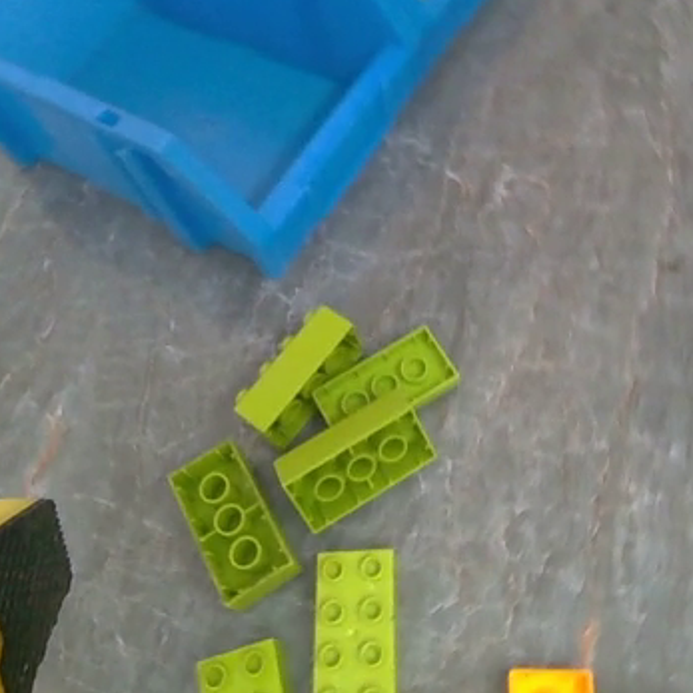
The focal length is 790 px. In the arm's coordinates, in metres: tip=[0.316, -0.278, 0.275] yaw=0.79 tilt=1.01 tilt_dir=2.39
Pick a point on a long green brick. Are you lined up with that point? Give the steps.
Long green brick: at (248, 556)
Going straight down, the gripper lands at: (486, 679)
Error right in the picture ≈ -0.099 m
Error up in the picture ≈ 0.046 m
Picture right, in the arm's axes = (cos(yaw), sin(yaw)) = (cos(0.79), sin(0.79)) = (0.704, 0.710)
Picture up, in the arm's axes = (-sin(yaw), cos(yaw)) = (-0.710, 0.704)
Move = error right * picture right + error up * picture up = -0.099 * (0.704, 0.710) + 0.046 * (-0.710, 0.704) = (-0.102, -0.038) m
New position = tip + move = (0.316, -0.278) + (-0.102, -0.038) = (0.214, -0.316) m
Distance to move = sqrt((-0.102)^2 + (-0.038)^2) = 0.109 m
Lined up (within 0.02 m)? 0.109 >= 0.02, so no
